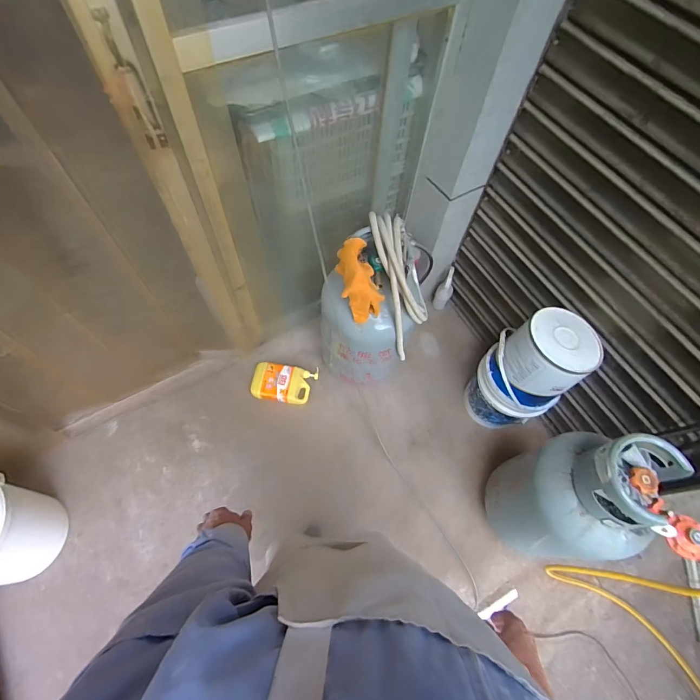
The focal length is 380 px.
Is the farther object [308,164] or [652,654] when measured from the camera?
[652,654]

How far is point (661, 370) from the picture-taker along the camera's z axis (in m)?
1.119

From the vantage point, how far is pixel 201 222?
1.018m

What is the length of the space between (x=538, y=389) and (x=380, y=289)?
621 mm

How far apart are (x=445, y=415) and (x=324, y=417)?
0.518 m

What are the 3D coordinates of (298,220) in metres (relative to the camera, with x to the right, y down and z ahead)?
(-0.173, -0.433, 1.287)

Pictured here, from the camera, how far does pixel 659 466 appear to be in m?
0.902

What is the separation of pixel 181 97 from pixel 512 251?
115.9cm

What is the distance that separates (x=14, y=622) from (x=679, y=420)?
2078 millimetres

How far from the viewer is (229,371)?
1580mm

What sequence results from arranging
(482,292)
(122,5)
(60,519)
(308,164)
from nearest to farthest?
(122,5)
(308,164)
(60,519)
(482,292)

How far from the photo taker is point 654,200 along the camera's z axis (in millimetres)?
891

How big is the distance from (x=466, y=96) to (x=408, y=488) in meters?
1.281

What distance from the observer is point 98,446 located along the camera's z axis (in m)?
1.391

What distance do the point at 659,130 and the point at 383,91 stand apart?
653 mm

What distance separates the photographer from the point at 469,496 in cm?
145.0

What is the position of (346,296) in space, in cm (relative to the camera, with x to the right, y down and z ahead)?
(-0.9, -14.7, 105.4)

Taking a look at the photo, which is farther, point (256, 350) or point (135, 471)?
point (256, 350)

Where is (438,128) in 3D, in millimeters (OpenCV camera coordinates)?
(267, -666, 1162)

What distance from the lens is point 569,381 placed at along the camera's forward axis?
1172 mm

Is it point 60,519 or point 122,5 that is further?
point 60,519

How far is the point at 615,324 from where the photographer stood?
1.168 m

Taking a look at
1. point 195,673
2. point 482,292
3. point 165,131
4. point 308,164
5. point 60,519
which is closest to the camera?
point 195,673
